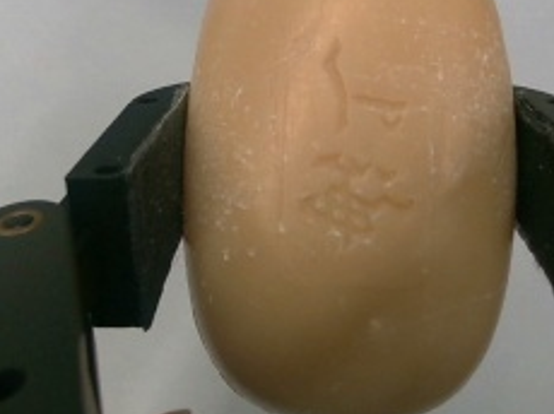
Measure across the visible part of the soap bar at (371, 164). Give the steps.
Actual size ≈ 5.4 cm
Edge pixels: (186, 164), (514, 164)
Size in the image = 514 - 186 = 328 px
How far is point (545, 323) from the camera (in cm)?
18.6
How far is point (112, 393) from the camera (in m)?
0.182
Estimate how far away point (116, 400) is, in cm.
18.2
